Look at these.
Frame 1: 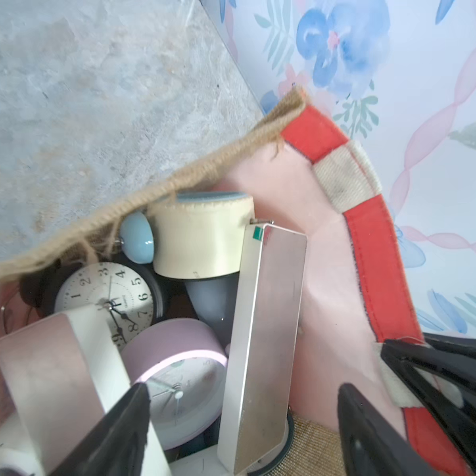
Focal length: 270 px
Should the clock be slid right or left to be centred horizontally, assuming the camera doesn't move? Right.
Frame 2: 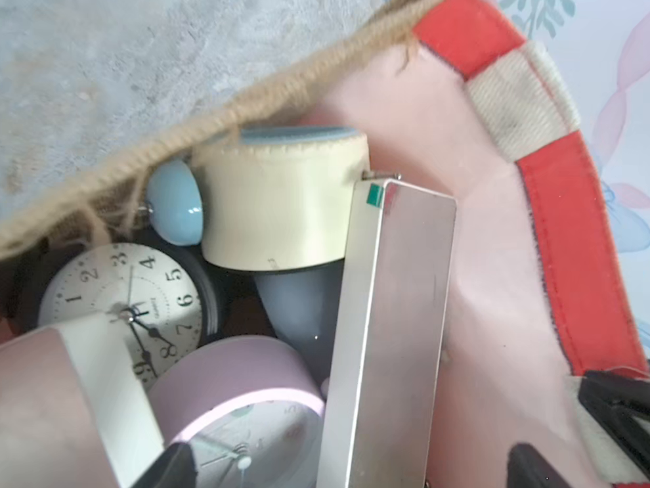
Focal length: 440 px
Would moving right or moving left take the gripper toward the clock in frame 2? Left.
